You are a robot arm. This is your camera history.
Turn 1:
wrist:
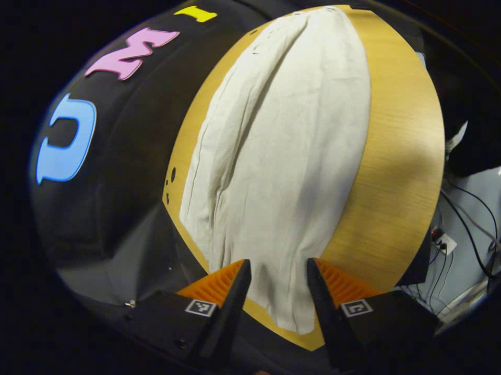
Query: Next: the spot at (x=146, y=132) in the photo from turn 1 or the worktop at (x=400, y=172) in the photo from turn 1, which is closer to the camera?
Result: worktop at (x=400, y=172) in the photo from turn 1
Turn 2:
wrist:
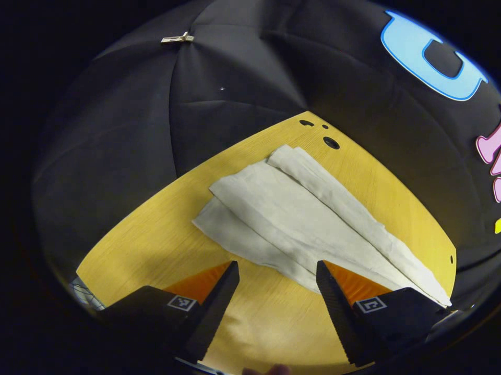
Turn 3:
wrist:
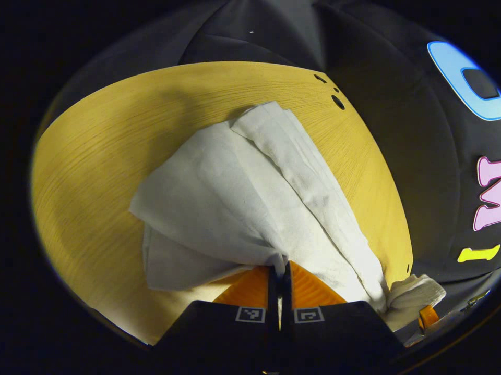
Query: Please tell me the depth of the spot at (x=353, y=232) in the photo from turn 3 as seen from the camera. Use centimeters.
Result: 18.0
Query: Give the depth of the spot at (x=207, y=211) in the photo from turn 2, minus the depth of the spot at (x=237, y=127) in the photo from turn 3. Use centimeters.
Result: 4.2
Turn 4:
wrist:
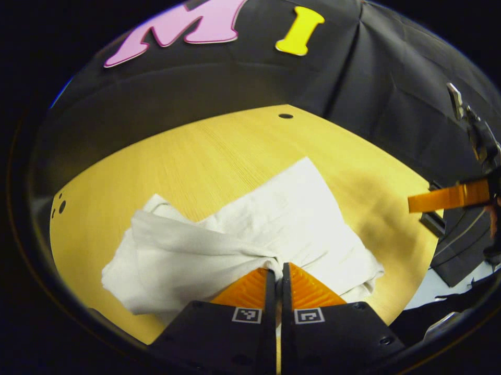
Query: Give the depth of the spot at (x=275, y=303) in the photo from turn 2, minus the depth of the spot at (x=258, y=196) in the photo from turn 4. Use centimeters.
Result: -9.3
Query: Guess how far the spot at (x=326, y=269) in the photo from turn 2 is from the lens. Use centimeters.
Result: 10.8
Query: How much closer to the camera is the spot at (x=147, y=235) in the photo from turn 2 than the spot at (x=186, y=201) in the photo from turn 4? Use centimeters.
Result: 8.2
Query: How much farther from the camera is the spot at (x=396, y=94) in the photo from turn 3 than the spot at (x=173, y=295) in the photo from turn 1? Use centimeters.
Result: 13.4
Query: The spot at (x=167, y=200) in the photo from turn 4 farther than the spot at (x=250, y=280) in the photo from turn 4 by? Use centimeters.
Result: 13.0
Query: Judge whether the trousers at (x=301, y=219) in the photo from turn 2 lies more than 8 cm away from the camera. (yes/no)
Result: yes
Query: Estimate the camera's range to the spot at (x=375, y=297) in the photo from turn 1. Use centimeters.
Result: 5.1
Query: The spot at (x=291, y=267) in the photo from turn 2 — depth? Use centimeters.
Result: 16.3
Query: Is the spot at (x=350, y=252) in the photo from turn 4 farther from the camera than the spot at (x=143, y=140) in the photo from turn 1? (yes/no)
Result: no
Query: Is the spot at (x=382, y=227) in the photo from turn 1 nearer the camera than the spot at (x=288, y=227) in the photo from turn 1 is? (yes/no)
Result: yes
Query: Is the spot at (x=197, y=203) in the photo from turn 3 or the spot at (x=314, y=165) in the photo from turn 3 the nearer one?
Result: spot at (x=197, y=203) in the photo from turn 3
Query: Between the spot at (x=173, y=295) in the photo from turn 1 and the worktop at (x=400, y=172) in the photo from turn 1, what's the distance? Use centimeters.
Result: 17.7
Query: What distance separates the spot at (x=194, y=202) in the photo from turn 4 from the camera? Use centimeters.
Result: 22.5
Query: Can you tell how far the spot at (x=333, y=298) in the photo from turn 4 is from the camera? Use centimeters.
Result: 6.6
